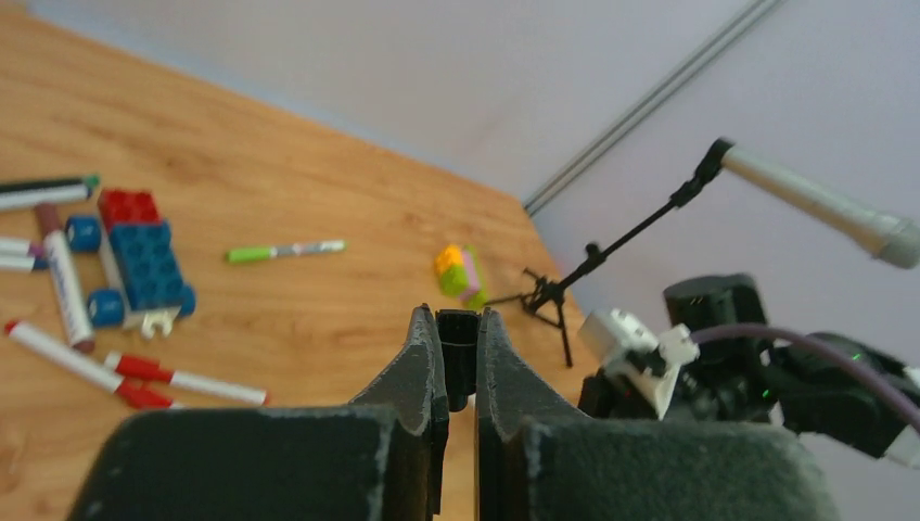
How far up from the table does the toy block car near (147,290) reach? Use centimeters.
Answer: 4.7 centimetres
